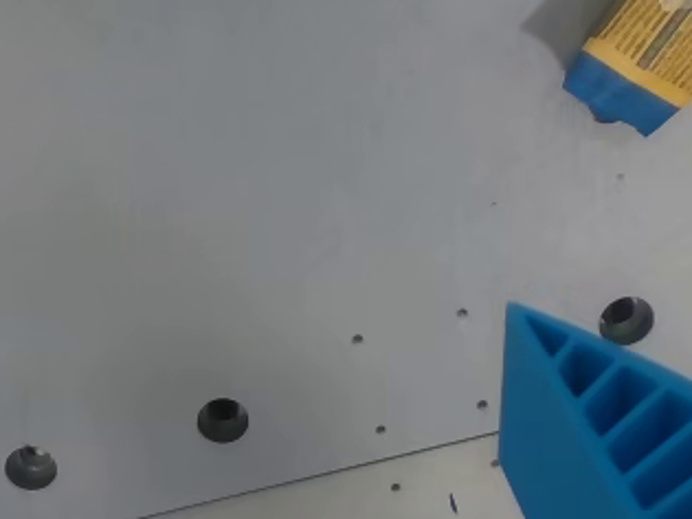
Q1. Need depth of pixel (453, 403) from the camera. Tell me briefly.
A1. Along the camera's viewing axis, pixel (453, 403) is 46.6 centimeters out.

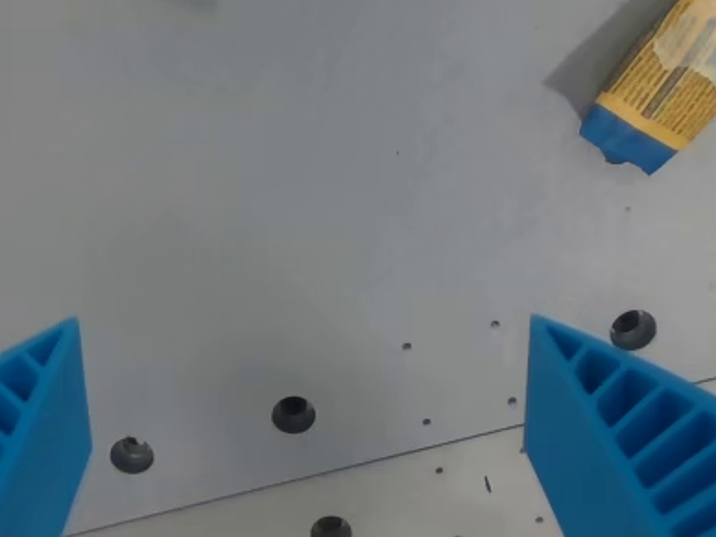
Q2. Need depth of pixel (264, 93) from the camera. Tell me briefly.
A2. Along the camera's viewing axis, pixel (264, 93) is 40.9 centimeters out.

